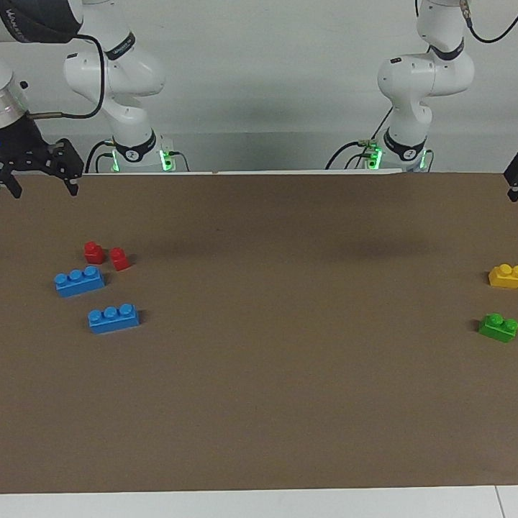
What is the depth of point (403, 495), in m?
0.779
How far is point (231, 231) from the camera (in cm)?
112.9
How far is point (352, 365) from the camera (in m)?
0.922
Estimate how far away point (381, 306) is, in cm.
100.7
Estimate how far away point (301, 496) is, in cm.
77.6
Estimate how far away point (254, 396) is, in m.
0.881
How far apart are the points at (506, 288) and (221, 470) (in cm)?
74.3
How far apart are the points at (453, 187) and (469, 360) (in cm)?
51.1
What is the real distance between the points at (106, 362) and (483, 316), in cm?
82.1
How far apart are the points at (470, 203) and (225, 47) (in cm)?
101.6
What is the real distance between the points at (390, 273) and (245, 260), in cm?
35.0
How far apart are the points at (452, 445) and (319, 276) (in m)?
0.443
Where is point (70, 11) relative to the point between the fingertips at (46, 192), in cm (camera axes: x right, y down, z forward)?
12.7, -19.5, -18.7
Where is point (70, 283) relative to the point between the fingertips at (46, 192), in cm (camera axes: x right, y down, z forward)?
-7.3, 16.5, 24.5
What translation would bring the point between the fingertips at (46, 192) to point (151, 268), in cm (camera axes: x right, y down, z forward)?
8.4, 13.4, 32.2
